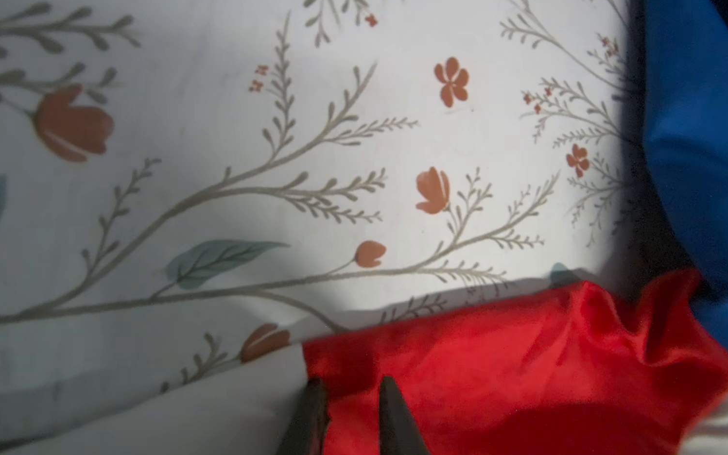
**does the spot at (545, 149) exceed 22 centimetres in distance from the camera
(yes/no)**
no

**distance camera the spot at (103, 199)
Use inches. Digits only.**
3.1

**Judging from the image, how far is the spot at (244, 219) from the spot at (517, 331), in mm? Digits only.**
106

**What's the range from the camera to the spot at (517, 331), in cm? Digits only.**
12.8

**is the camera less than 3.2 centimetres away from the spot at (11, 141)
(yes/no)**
no

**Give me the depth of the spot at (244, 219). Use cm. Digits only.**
9.3

